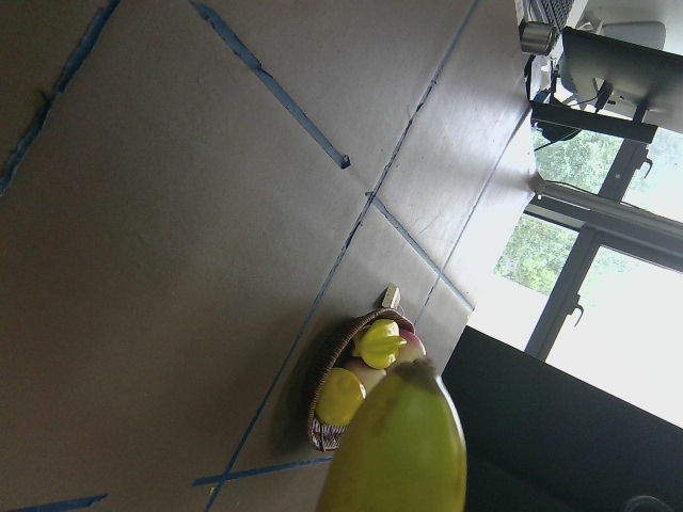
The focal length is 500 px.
Q1. Does the point at 414,105 appear closer to the camera than the point at 234,366 in this picture? (Y/N)
A1. N

Q2. Does the point at 102,34 appear closer to the camera than the point at 158,254 in this picture? (Y/N)
A2. Y

Q3. Does the point at 108,29 appear closer to the camera than the point at 247,262 in this picture? (Y/N)
A3. Y

Q4. Checking: how far is the point at 5,496 from my camera right now? Reply in plain English.
A4. The point at 5,496 sits about 361 millimetres away.

Q5. Between the point at 102,34 and the point at 234,366, how far is it? Reply in plain English.
A5. About 347 millimetres apart.

